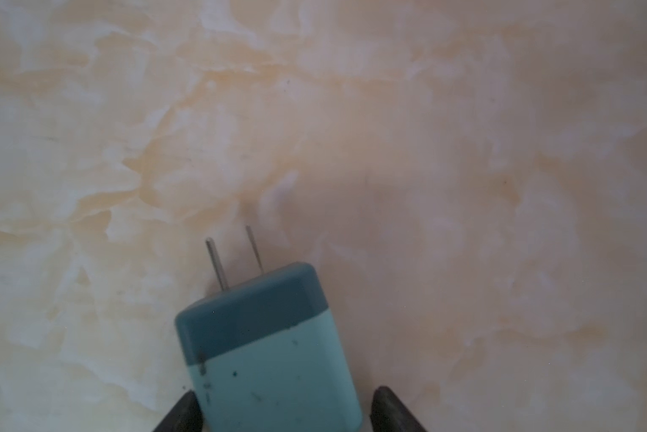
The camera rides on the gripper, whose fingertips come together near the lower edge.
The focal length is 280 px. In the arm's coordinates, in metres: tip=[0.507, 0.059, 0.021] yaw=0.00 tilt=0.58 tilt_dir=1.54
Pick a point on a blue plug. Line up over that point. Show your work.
Blue plug: pixel (265, 374)
Spot straight below the gripper: (282, 404)
Error right in the image ~ -0.005 m
Error up in the image ~ 0.016 m
Image right, in the arm's axes = (cos(yaw), sin(yaw)) = (cos(0.00), sin(0.00)) = (1.000, 0.000)
Image up, in the arm's axes = (-sin(yaw), cos(yaw)) = (0.000, 1.000)
Move = error right * image right + error up * image up = -0.005 * (1.000, 0.000) + 0.016 * (0.000, 1.000) = (-0.005, 0.016) m
Goal = tip + move = (0.507, 0.059) + (-0.005, 0.016) = (0.502, 0.075) m
Length of the move = sqrt((-0.005)**2 + 0.016**2) = 0.017 m
Lined up before moving (within 0.02 m)? 0.017 < 0.02, so yes
